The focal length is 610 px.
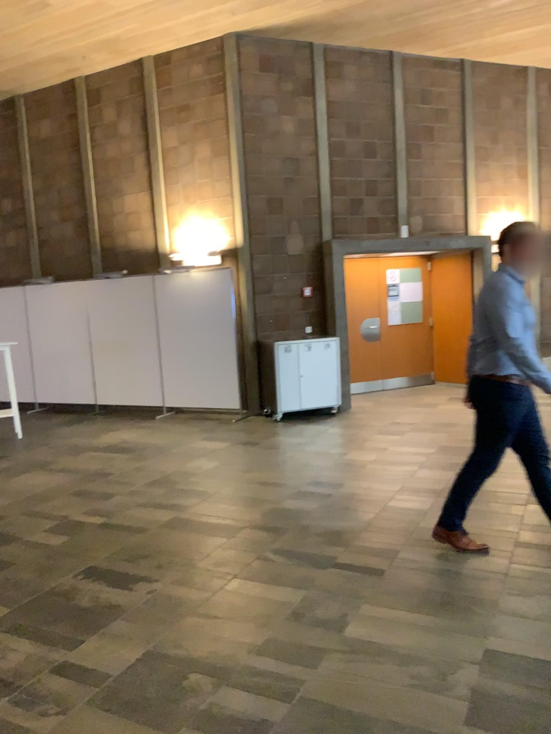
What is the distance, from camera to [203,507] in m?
4.50

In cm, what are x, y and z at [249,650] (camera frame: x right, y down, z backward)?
(-12, 124, -265)

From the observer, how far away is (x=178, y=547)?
150 inches

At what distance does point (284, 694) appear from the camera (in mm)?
2359

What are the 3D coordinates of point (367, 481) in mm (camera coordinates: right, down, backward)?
(724, 933, -4895)

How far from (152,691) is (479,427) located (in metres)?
2.10

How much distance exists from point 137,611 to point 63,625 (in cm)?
35

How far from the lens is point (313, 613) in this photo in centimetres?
293

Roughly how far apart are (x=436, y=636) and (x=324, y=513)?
1640 mm

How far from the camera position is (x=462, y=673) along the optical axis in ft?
7.93

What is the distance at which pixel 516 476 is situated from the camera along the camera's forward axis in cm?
438

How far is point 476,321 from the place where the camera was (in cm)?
333

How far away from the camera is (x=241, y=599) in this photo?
3104 mm

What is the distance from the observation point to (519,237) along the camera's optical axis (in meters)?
3.22

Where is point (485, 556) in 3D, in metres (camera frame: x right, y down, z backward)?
(1.16, 1.07, -3.43)

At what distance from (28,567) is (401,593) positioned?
7.19 feet
